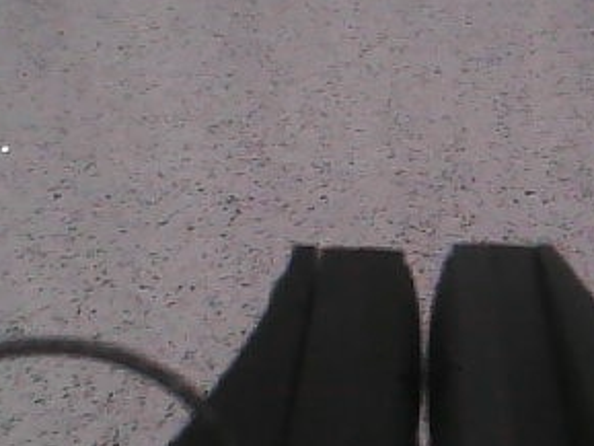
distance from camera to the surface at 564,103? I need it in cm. I'd estimate 47.3cm.
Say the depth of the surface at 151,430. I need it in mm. Depth: 349mm.
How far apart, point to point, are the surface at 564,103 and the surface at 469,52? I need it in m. It comes to 0.074m.
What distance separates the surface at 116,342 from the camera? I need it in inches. I'd estimate 15.2in.
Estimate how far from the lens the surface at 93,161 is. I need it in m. 0.490m or so.
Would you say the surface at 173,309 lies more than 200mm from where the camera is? Yes.
